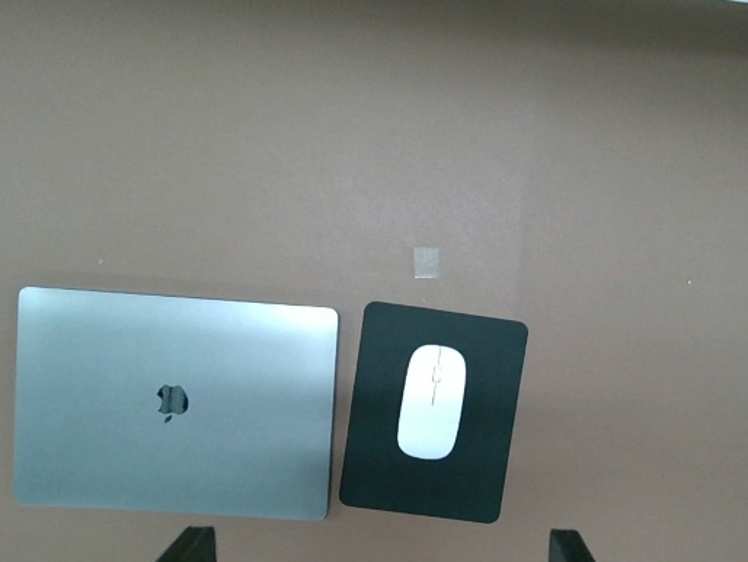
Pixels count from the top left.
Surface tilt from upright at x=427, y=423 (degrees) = 90
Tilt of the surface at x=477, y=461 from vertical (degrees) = 90
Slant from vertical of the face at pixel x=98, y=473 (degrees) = 88
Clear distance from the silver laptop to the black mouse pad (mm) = 11
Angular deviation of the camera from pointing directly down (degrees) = 2
